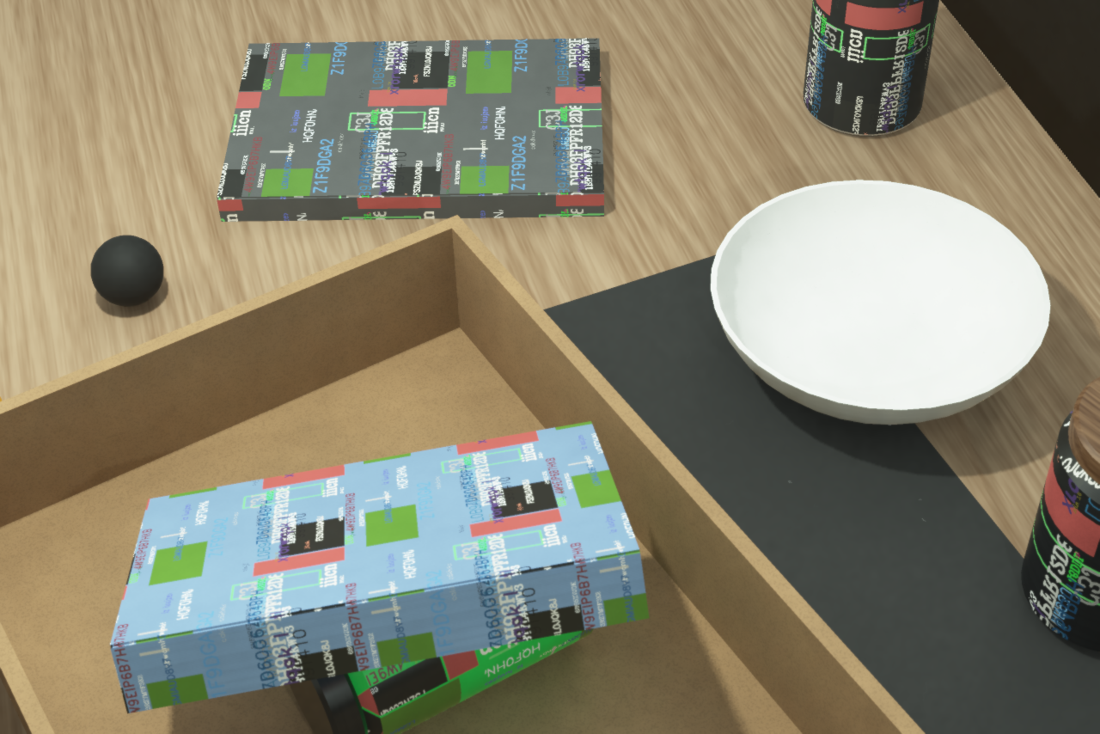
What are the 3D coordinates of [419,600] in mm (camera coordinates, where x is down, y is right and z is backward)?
(88, -49, -662)

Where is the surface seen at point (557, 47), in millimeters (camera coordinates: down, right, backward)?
(-204, 5, -1118)

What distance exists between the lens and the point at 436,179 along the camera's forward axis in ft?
3.371

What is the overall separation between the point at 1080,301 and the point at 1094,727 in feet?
0.920

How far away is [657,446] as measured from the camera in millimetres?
799

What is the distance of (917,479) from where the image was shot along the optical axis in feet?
2.891

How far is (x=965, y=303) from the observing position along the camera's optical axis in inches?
37.48

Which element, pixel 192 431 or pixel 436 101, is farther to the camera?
pixel 436 101

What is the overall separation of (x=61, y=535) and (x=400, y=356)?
0.201 metres

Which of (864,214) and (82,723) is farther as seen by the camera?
(864,214)

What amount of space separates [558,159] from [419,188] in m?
0.085

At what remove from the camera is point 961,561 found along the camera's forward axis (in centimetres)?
84.4

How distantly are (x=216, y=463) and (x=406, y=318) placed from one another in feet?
0.416

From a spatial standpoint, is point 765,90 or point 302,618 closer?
point 302,618

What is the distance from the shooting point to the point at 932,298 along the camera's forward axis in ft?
3.158

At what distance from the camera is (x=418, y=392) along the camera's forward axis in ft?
3.039

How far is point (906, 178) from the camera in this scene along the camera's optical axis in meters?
1.048
